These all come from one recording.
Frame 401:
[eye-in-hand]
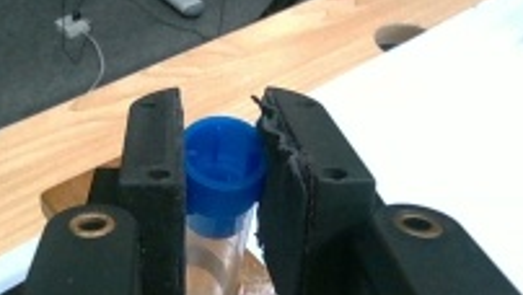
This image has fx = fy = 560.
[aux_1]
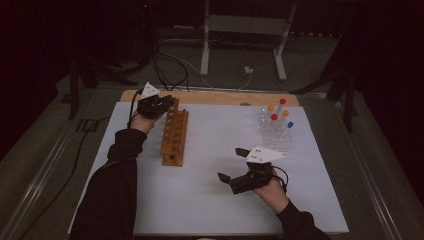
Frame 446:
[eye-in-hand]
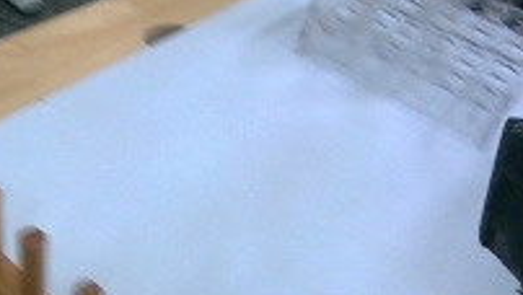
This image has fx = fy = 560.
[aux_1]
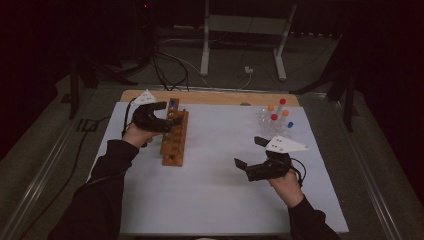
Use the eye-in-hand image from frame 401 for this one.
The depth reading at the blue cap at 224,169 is 3.7 inches.
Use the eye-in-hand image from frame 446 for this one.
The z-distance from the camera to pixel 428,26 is 15.9 inches.
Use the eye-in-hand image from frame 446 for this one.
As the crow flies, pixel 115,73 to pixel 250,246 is 6.4 inches.
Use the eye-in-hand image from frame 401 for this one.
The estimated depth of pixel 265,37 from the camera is 16.1 inches.
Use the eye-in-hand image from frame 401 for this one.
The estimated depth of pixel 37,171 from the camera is 11.4 inches.
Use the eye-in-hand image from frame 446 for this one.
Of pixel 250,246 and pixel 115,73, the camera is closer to pixel 250,246.
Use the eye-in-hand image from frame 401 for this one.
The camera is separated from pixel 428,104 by 13.3 inches.
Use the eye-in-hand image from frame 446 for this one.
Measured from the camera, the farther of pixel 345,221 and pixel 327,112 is pixel 327,112.
